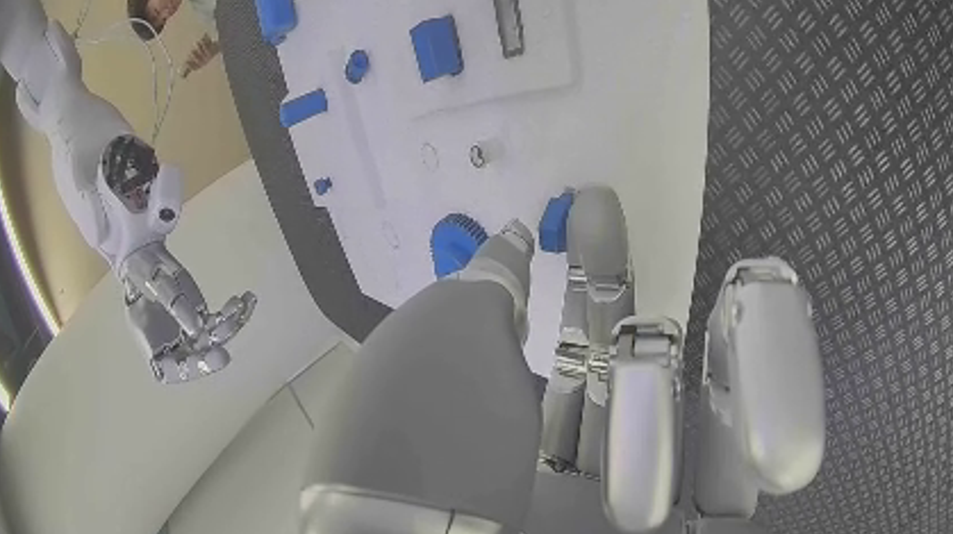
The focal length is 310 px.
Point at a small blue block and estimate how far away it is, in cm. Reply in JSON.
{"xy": [435, 42], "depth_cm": 11.5}
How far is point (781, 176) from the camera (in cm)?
8.9
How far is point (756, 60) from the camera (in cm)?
7.6
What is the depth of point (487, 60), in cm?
12.2
